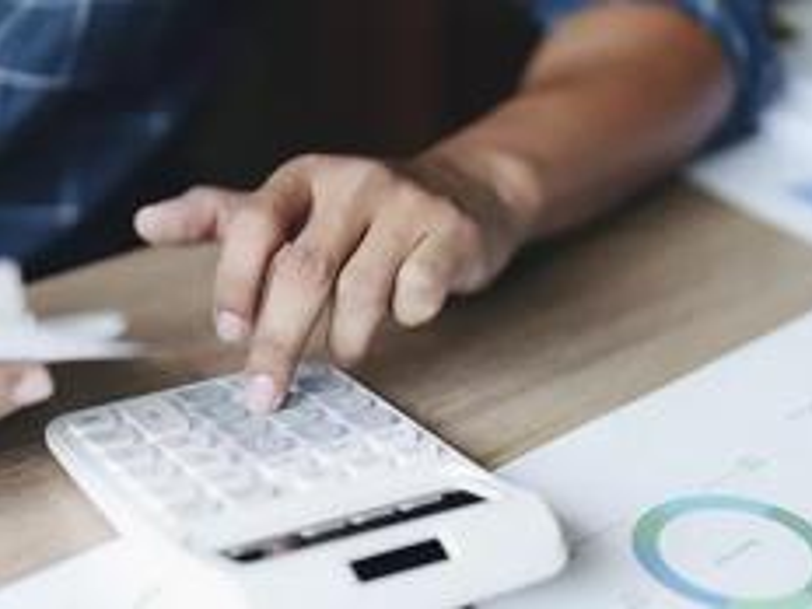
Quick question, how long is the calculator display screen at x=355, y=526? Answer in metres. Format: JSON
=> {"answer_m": 0.090}
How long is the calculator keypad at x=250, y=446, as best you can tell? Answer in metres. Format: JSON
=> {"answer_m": 0.132}
